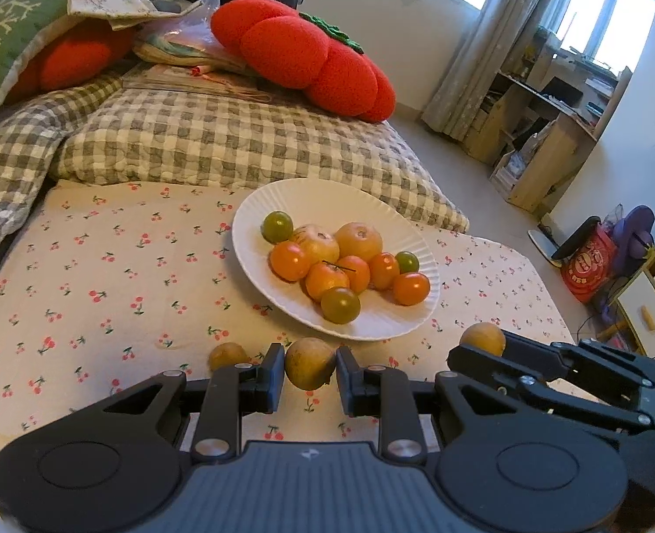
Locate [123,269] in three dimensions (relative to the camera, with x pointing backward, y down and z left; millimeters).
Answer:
(-262, 1, 189)

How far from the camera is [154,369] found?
0.708 feet

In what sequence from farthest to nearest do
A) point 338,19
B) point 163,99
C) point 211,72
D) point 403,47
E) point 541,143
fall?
1. point 403,47
2. point 338,19
3. point 541,143
4. point 211,72
5. point 163,99

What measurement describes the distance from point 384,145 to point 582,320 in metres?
1.408

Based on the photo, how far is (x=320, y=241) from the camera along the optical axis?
30.4 centimetres

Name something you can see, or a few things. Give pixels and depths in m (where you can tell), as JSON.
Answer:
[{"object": "red tomato-shaped pillow", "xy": [310, 61], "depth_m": 0.405}, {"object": "green pillow", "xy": [8, 43]}, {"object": "white plate", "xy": [363, 205], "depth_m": 0.388}, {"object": "red bag", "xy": [591, 262]}, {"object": "desk", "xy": [551, 122], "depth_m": 1.416}, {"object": "cherry-print cloth", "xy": [100, 284], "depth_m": 0.242}]

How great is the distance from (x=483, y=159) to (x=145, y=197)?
2.468 meters

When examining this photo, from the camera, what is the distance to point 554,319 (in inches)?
17.92

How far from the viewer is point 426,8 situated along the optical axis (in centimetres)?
168.9

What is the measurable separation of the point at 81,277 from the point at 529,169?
2.106 metres

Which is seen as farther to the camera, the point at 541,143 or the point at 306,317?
the point at 541,143

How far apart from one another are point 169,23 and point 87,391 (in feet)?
1.972

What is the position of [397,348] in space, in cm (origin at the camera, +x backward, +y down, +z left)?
(-30.6, 7.9, -6.8)

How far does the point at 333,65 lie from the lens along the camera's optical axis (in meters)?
0.424

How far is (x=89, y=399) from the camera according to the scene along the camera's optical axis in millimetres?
177

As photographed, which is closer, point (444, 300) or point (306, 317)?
point (306, 317)

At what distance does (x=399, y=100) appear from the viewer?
221.4 centimetres

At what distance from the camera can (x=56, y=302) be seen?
0.212 meters
